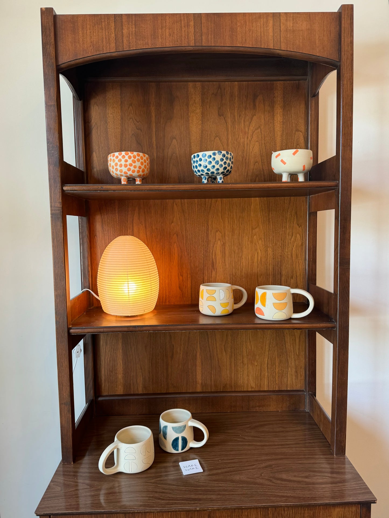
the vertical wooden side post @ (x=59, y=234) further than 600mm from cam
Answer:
Yes
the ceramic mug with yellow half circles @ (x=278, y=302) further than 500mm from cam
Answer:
Yes
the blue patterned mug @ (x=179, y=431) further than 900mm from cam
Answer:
Yes
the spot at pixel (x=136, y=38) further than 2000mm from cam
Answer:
No
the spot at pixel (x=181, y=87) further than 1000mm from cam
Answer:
Yes
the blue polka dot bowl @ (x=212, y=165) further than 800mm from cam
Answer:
Yes
